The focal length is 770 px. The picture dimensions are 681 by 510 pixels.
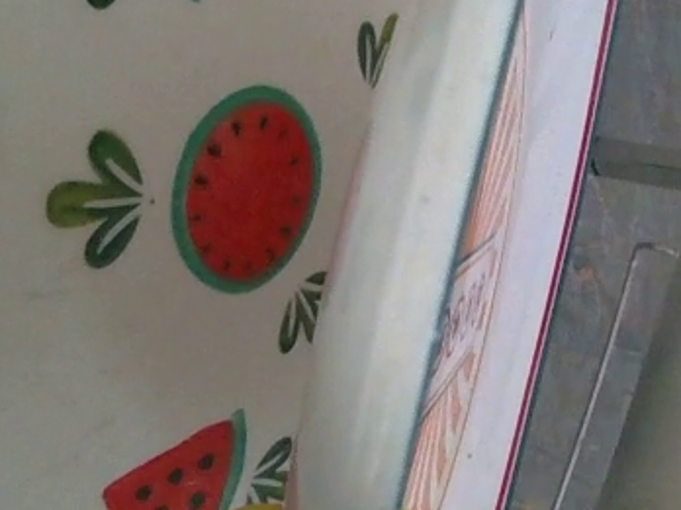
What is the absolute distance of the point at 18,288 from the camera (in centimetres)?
11.0

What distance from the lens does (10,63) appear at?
3.99 inches

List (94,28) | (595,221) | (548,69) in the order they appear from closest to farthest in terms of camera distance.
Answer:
(94,28) → (548,69) → (595,221)

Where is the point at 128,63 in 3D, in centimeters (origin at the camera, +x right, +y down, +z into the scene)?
(-3.3, -3.0, 11.7)

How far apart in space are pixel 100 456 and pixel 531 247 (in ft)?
0.342

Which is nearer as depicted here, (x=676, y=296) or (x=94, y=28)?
(x=94, y=28)

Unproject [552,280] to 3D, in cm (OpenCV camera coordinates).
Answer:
(5.2, 0.6, 19.3)

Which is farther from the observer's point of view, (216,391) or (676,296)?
(676,296)

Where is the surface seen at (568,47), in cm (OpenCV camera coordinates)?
(4.6, -4.2, 15.9)

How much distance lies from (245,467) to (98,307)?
5.7 cm

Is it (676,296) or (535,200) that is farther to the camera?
(676,296)

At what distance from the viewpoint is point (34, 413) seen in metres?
0.117

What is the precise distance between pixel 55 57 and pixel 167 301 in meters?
0.047

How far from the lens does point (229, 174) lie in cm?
14.1

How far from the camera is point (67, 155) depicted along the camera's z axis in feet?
0.367

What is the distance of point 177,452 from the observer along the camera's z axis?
14.5cm

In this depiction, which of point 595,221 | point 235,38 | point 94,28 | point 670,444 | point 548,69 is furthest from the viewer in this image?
point 595,221

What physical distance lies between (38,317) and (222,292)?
0.129 feet

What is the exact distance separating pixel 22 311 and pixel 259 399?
6.2 cm

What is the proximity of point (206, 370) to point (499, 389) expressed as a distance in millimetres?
71

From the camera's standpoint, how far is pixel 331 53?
156 mm

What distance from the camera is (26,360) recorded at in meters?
0.114

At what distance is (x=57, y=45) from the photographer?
0.350ft
